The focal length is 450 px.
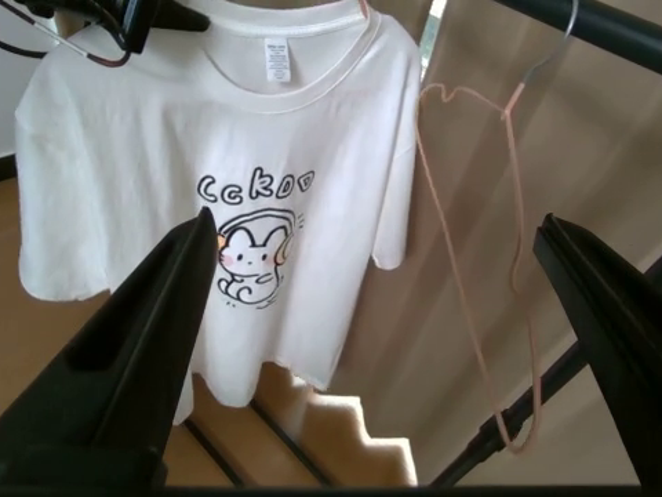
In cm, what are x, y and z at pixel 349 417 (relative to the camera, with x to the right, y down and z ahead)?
(6.0, 51.7, 135.8)

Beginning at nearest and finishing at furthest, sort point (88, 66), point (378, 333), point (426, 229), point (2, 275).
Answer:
1. point (88, 66)
2. point (426, 229)
3. point (378, 333)
4. point (2, 275)

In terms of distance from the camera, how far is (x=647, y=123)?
0.51 metres

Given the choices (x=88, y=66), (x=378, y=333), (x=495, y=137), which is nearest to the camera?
(x=88, y=66)

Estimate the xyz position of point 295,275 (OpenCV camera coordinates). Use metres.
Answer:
(-0.064, 0.050, 0.841)

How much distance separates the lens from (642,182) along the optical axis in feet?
1.73

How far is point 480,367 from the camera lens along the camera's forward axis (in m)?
0.90

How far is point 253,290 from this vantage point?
0.77 metres

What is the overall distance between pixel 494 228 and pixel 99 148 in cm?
55.7

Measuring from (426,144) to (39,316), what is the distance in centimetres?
130.4

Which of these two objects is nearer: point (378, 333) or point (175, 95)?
point (175, 95)

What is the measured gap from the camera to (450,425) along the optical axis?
103.6 cm

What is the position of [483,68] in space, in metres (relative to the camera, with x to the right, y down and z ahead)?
(0.217, -0.255, 0.618)

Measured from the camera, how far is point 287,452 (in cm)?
124.8

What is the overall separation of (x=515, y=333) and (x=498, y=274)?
12.1 centimetres

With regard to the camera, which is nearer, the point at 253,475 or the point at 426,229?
the point at 426,229

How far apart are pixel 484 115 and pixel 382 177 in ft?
0.59

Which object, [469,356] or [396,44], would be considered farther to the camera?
[469,356]

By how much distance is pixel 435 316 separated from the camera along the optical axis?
873mm

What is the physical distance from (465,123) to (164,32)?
1.446ft

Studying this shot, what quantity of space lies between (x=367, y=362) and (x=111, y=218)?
805 mm

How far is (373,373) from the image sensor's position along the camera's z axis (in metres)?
1.21

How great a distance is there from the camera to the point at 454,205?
30.37 inches
